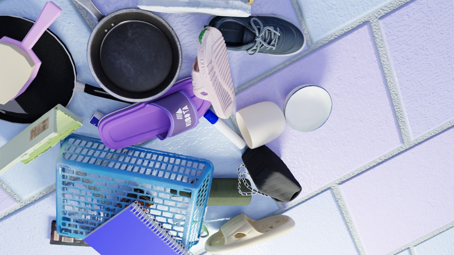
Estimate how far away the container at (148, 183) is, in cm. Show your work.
Edges: (56, 182), (205, 211)
True size parallel to the image plane ≈ 35.7 cm
Apparent size = sqrt((205 - 56)^2 + (211 - 182)^2) = 152 px
Focal length ≈ 330 px
Distance = focal length * true size / apparent size = 330 * 35.7 / 152 = 77.5 cm
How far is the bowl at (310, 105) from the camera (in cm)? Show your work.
Edges: (283, 108), (331, 108)
True size parallel to the image plane ≈ 11.8 cm
Apparent size = 331 - 283 = 48 px
Distance = focal length * true size / apparent size = 330 * 11.8 / 48 = 81.1 cm
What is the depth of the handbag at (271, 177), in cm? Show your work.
Edges: (249, 148), (288, 202)
True size parallel to the image plane ≈ 16.4 cm
Apparent size = sqrt((288 - 249)^2 + (202 - 148)^2) = 67 px
Distance = focal length * true size / apparent size = 330 * 16.4 / 67 = 80.8 cm
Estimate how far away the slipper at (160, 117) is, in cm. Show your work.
Edges: (105, 145), (204, 99)
True size parallel to the image plane ≈ 23.8 cm
Apparent size = sqrt((204 - 105)^2 + (145 - 99)^2) = 109 px
Distance = focal length * true size / apparent size = 330 * 23.8 / 109 = 72.1 cm
